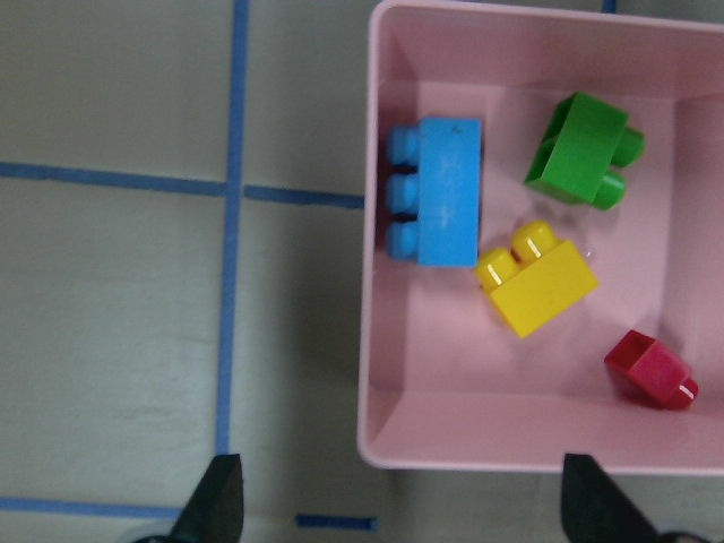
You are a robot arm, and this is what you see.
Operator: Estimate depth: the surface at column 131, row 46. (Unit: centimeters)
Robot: 34.0 cm
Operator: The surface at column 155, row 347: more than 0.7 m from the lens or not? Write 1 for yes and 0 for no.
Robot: 0
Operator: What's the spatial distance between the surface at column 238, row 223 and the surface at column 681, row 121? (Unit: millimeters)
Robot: 314 mm
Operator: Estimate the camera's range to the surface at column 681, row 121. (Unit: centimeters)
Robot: 36.4 cm
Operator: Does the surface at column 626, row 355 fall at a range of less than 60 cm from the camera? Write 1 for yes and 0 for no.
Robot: 1
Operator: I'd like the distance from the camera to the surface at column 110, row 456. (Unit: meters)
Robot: 0.359 m
